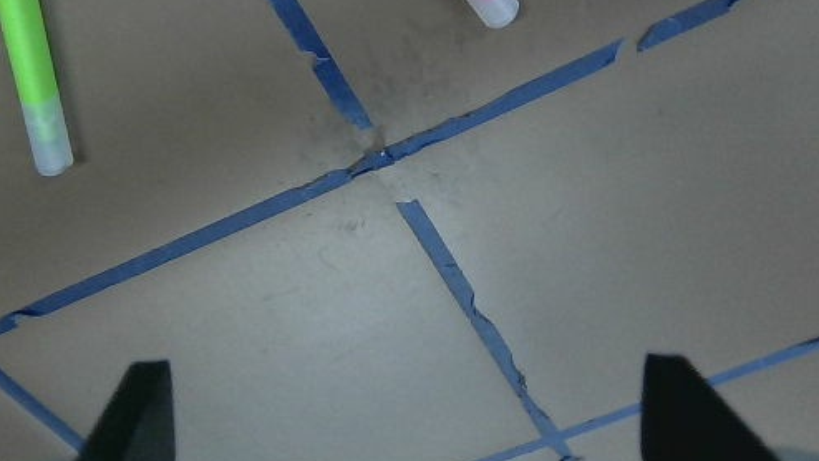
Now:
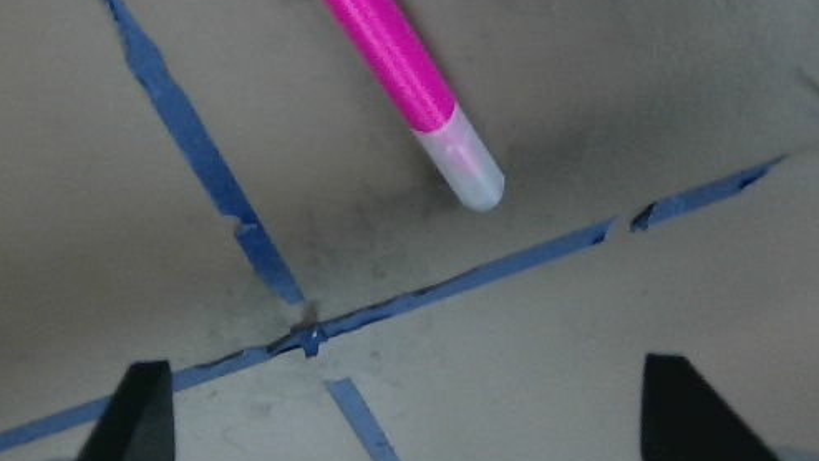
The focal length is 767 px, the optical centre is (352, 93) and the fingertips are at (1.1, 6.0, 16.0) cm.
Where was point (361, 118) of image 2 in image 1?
out of view
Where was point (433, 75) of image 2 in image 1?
out of view
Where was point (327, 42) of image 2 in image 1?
out of view
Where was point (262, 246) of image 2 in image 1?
[334, 77]
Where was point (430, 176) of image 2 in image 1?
[459, 8]
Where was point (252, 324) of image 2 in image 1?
[333, 148]
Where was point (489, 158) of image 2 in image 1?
out of view
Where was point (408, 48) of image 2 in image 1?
out of view
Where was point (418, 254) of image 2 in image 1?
[459, 80]
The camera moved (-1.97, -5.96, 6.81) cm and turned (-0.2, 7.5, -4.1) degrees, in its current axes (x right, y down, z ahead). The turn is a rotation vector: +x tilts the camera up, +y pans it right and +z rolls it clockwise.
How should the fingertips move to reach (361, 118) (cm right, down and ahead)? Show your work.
Match in image 1: out of view, so can't triangulate
Estimated depth ≈ 22.7 cm
Right of the camera = (x - centre x) × depth / focal length = (361 - 352) × 22.7 / 767 = 0.3 cm
Down from the camera = (y - centre y) × depth / focal length = (118 - 93) × 22.7 / 767 = 0.7 cm
From the fingertips = (right, down, depth) - fingertips = (0.3, 0.7, 22.7) - (1.1, 6.0, 16.0) = (-0.8, -5.3, 6.7) cm
Between the fingers? no
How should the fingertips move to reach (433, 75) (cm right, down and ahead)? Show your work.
Match in image 1: out of view, so can't triangulate
Estimated depth ≈ 21.2 cm
Right of the camera = (x - centre x) × depth / focal length = (433 - 352) × 21.2 / 767 = 2.2 cm
Down from the camera = (y - centre y) × depth / focal length = (75 - 93) × 21.2 / 767 = -0.5 cm
From the fingertips = (right, down, depth) - fingertips = (2.2, -0.5, 21.2) - (1.1, 6.0, 16.0) = (1.1, -6.5, 5.2) cm
Between the fingers? no
